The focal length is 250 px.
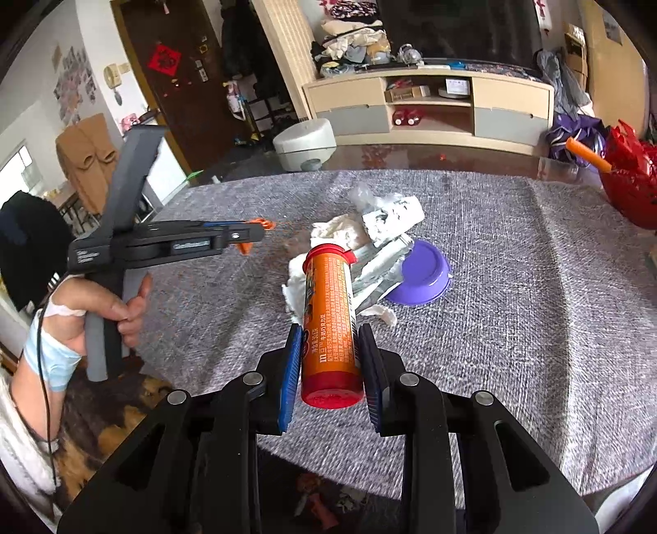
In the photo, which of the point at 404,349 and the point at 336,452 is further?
the point at 404,349

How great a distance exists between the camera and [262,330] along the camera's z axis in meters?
0.232

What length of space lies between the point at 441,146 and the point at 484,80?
49.1 cm

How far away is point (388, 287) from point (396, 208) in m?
0.075

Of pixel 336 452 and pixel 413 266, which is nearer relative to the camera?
pixel 336 452

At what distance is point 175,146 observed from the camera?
1492mm

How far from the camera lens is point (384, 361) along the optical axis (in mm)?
92

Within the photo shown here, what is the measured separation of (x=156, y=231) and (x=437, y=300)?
0.225 meters

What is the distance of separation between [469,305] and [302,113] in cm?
159.0

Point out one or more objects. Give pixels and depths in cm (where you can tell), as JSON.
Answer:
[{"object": "red cap", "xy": [329, 250], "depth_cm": 15.9}, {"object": "purple bowl", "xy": [421, 273], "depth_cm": 21.2}, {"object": "orange wrapper", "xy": [246, 247]}, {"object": "red basket", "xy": [628, 185]}]

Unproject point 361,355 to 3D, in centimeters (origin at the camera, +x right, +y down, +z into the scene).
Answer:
(1.5, 3.7, 10.5)

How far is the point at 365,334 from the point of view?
0.363 feet

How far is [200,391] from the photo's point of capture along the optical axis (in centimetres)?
20.0

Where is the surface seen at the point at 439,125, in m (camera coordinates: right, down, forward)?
(0.673, -0.868, 1.226)

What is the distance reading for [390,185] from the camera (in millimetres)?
344

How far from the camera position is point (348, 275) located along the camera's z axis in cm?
15.0

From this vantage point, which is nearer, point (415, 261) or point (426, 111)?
point (415, 261)

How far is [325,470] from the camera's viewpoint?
136 mm
